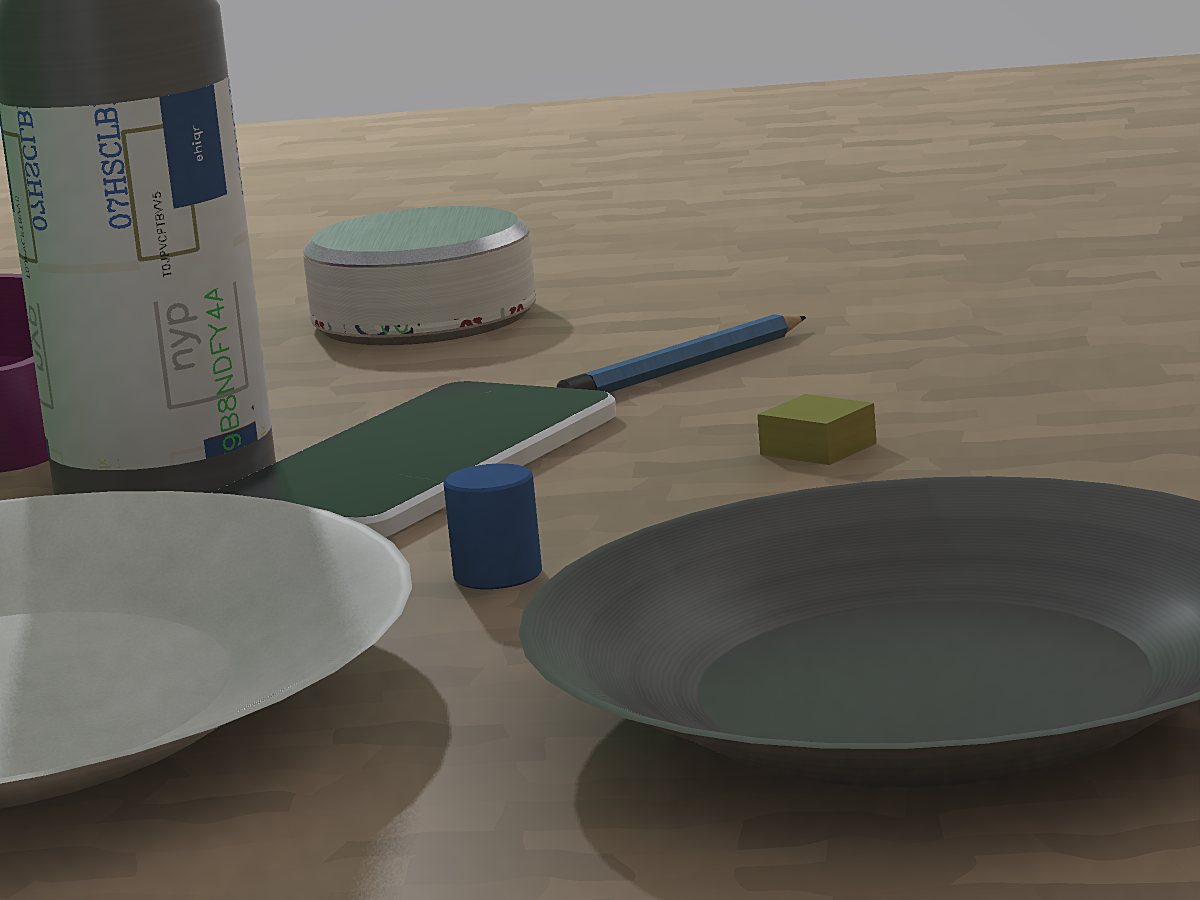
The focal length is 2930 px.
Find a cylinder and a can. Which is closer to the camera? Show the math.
Cylinder: at (493, 526), depth ~ 78.4 cm
Can: at (419, 275), depth ~ 105.4 cm
Depths: 78.4 < 105.4
Answer: cylinder
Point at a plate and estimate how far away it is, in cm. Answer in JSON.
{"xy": [890, 626], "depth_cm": 72.3}
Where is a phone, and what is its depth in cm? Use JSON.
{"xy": [425, 447], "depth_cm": 90.0}
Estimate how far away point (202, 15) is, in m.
0.86
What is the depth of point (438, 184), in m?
1.36
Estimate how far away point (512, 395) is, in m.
0.95
